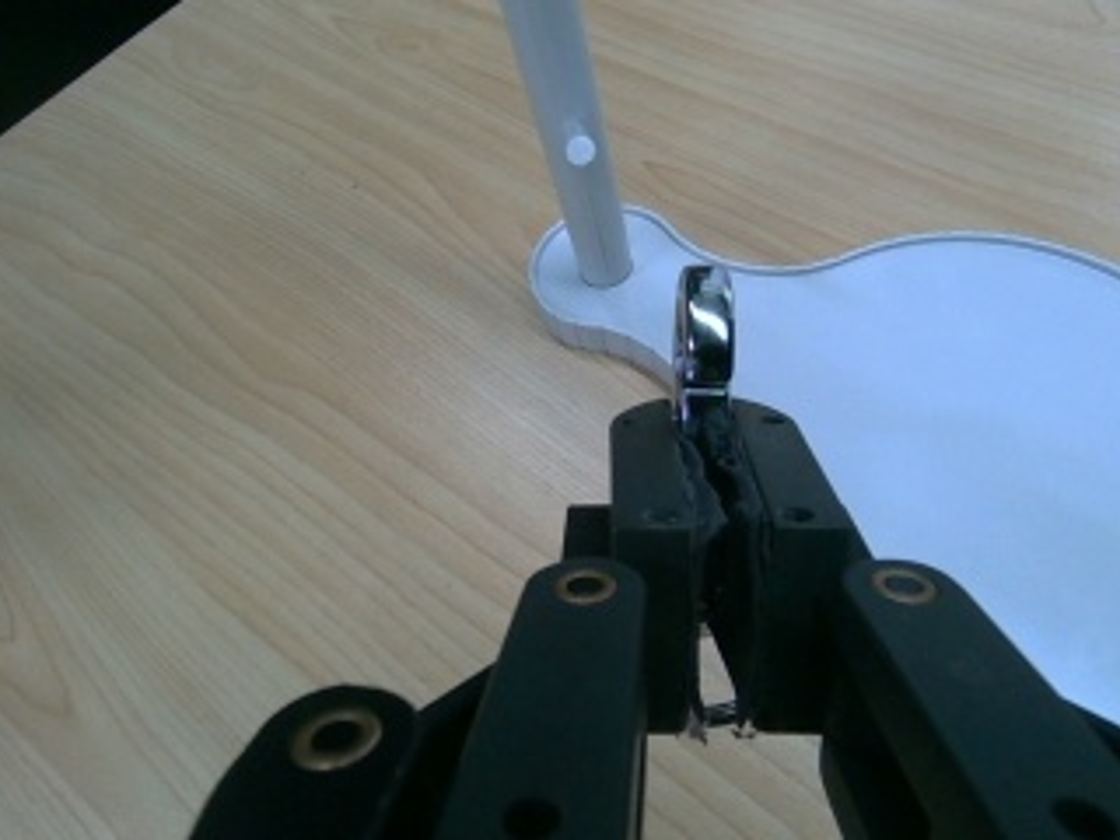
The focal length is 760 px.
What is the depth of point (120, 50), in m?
0.423
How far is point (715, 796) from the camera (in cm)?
20.9
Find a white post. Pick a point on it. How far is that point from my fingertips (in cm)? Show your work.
Where the fingertips would meet: at (692, 463), depth ~ 11.2 cm
White post: at (589, 183), depth ~ 23.7 cm
Forward = object depth - fingertip depth = 23.7 - 11.2 = 12.5 cm
Right of the fingertips ~ -2.2 cm
Down from the fingertips ~ -8.0 cm
Total distance = sqrt(forward**2 + right**2 + down**2) = sqrt(12.5**2 + (-2.2)**2 + (-8.0)**2) = 15.0 cm
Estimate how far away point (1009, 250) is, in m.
0.263
